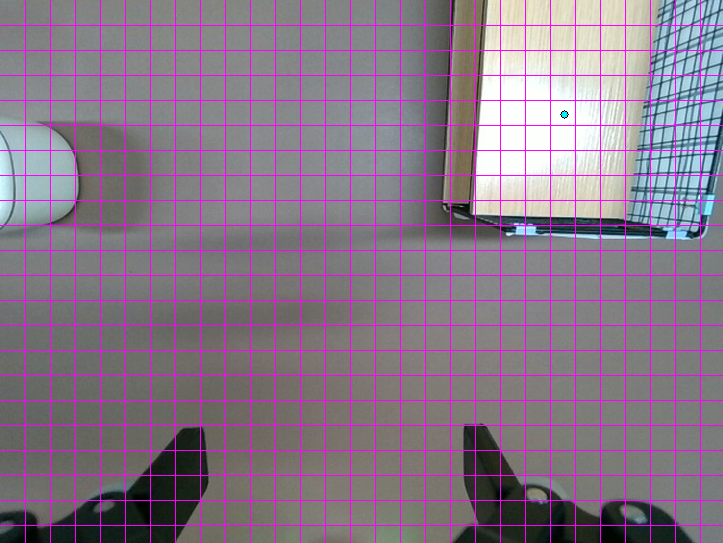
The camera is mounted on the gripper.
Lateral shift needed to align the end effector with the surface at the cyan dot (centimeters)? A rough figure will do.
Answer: Right: 19 centimeters
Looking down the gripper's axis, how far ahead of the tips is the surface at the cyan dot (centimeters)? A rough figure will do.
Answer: 27 centimeters
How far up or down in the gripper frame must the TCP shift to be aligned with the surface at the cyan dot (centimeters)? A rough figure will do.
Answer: Up: 17 centimeters
